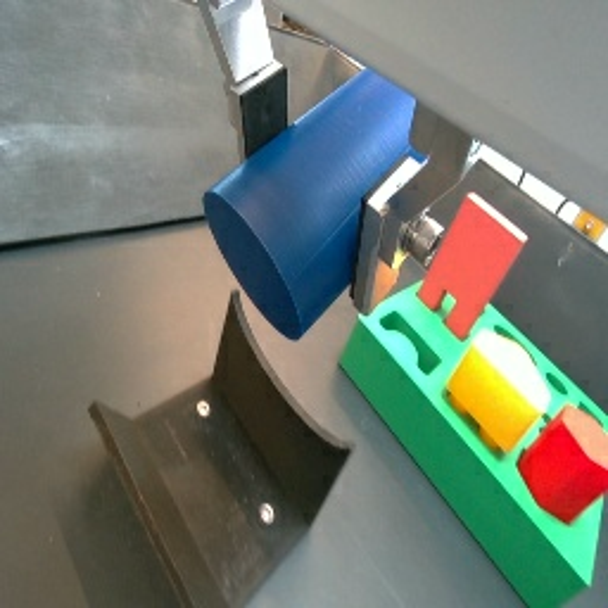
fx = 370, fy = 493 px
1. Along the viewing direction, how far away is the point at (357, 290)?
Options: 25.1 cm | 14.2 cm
14.2 cm
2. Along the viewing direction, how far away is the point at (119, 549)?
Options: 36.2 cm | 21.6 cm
21.6 cm
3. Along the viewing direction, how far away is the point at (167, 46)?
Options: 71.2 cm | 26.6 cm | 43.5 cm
43.5 cm
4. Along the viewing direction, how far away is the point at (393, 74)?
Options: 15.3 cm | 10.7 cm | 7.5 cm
7.5 cm
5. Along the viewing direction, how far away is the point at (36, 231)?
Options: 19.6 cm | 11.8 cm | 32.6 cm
32.6 cm
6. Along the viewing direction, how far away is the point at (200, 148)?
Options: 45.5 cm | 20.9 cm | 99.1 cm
45.5 cm
